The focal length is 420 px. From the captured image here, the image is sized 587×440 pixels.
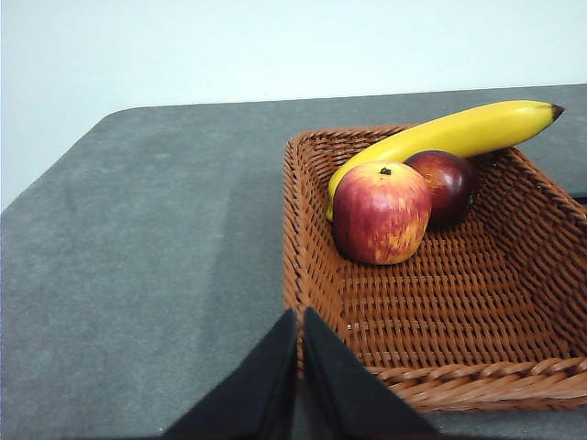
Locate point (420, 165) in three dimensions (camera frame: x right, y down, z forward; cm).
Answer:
(9.4, -4.3, 32.6)

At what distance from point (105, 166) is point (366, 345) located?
1.312 feet

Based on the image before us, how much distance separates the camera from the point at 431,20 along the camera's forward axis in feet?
2.105

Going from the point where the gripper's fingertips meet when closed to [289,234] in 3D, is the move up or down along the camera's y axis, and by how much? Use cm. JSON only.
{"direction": "up", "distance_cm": 2.1}

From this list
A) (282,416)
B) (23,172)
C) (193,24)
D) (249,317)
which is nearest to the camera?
(282,416)

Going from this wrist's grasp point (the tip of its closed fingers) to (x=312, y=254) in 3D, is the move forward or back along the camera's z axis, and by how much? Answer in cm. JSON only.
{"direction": "forward", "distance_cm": 13.7}

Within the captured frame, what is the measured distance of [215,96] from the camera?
68.7 cm

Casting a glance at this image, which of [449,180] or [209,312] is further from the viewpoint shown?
[449,180]

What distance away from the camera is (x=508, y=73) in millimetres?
694

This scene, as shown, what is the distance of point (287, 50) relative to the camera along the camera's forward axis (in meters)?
0.656

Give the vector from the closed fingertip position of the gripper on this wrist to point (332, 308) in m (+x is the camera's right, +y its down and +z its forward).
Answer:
(0.019, 0.026, 0.142)

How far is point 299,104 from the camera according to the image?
2.250 feet

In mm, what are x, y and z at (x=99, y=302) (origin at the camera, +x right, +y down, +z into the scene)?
(-148, 60, 308)

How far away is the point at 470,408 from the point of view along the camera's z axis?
0.703 ft

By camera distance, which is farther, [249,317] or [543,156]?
[543,156]

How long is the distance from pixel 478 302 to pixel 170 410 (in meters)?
0.205

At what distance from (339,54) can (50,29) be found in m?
0.437

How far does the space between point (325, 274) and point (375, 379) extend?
194 mm

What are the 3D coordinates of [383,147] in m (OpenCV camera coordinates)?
(0.073, -0.065, 0.366)

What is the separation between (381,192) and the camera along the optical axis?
0.909 feet

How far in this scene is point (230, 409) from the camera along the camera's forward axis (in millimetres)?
73

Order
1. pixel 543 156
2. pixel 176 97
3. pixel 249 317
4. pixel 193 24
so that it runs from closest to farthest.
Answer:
pixel 249 317 < pixel 543 156 < pixel 193 24 < pixel 176 97

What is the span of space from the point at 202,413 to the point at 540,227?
0.290 metres

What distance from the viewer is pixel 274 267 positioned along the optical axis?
0.333 metres

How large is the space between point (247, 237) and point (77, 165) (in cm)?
28.2

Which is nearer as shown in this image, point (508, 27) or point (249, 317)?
point (249, 317)

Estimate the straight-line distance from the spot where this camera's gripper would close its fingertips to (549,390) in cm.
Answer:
13.1
